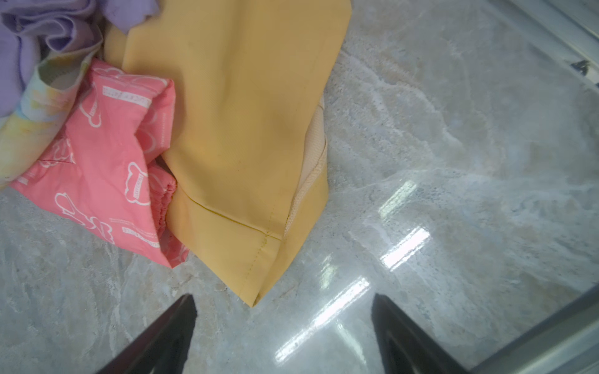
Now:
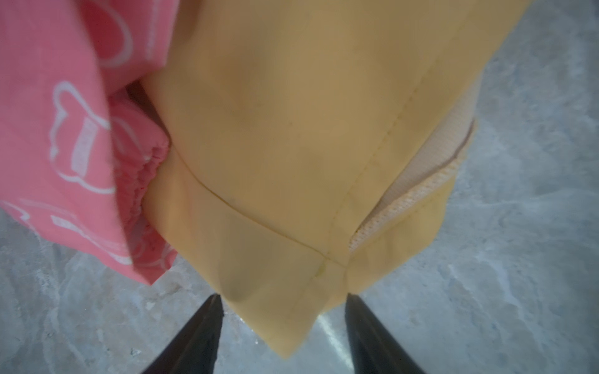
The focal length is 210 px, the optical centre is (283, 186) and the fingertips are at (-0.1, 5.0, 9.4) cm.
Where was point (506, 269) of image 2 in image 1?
[383, 228]
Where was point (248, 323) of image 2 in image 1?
[235, 293]
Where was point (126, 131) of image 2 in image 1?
[155, 178]
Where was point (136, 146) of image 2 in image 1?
[159, 185]
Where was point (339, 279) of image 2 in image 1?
[277, 248]
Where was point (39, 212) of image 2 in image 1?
[116, 225]
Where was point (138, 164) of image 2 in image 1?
[161, 193]
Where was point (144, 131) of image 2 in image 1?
[163, 177]
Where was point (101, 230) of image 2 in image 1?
[144, 226]
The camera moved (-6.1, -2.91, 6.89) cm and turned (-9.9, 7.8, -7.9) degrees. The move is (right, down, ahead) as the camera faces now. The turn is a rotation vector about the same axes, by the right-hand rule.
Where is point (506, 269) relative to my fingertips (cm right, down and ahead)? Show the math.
Match in image 1: (383, 228)
Lens distortion: small
With the camera's turn undone = (383, 228) rotated by (9.9, -7.8, 7.9) degrees = (344, 200)
Shift in x = 344 - 506 = -162 px
Pixels from centre = 344 - 283 = 61 px
Depth = (focal length * move right - pixels from centre * move ahead) / shift = (210 * (-6.1) - 61 * 6.89) / (-162) = (-1281 - 420.29) / (-162) = -1701.29 / (-162) = 10.5 cm
Right of the camera: about 11.2 cm
Down from the camera: about 3.9 cm
Offset = (right, down, depth) - fingertips = (11.2, 3.9, 10.5) - (-0.1, 5.0, 9.4) = (11.3, -1.1, 1.1) cm
Between the fingers? no
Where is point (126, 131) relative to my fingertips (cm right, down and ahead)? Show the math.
Match in image 1: (155, 178)
Lens distortion: small, but non-square pixels can throw off triangulation
Depth: about 7.7 cm
Right of the camera = (x - centre x) * depth / focal length = (126 - 283) * 7.7 / 210 = -5.8 cm
Down from the camera = (y - centre y) * depth / focal length = (131 - 186) * 7.7 / 210 = -2.0 cm
Offset = (right, down, depth) - fingertips = (-5.8, -2.0, 7.7) - (-0.1, 5.0, 9.4) = (-5.7, -7.0, -1.7) cm
Between the fingers? no
